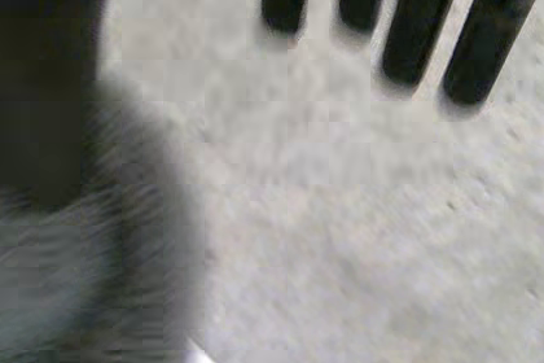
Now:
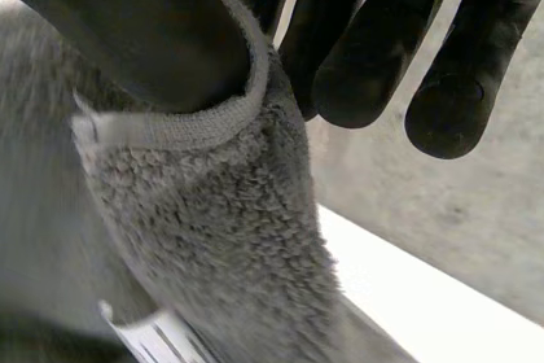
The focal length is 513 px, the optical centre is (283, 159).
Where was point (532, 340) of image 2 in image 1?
out of view
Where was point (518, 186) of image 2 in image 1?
[283, 241]
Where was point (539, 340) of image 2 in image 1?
out of view
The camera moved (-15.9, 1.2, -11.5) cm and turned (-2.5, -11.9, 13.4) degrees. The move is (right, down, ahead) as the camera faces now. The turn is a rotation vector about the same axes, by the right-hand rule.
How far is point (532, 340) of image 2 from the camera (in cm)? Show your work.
Same point in image 1: out of view, so can't triangulate
Estimated depth: about 54.7 cm
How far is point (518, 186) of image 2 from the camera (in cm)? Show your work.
Same point in image 1: (283, 241)
Lens distortion: small
Without the rotation = (283, 241) rotated by (2.5, 11.9, -13.4) degrees = (407, 205)
Parallax in x = 407 - 518 = -111 px
Pixels from centre = 407 - 283 = 124 px
Depth = (focal length * move right - pixels from centre * move ahead) / parallax = (513 * (-15.9) - 124 * (-11.5)) / (-111) = (-8156.7 - (-1426)) / (-111) = -6730.7 / (-111) = 60.6 cm
